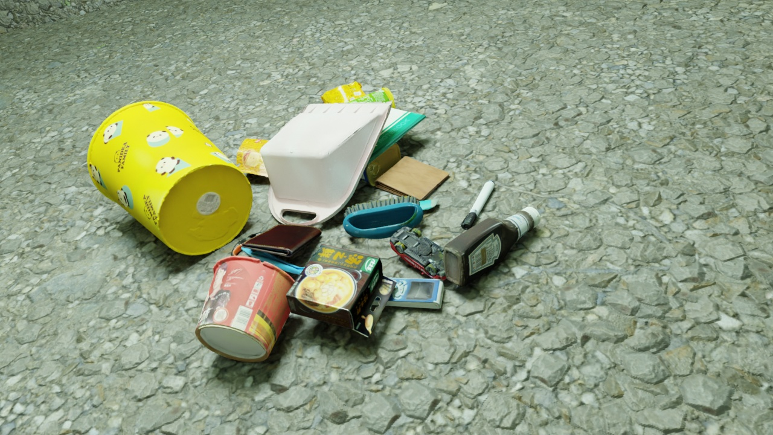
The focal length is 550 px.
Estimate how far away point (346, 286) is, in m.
0.789
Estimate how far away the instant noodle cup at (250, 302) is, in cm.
81.2
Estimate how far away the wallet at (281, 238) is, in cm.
97.0
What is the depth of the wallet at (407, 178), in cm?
109.1
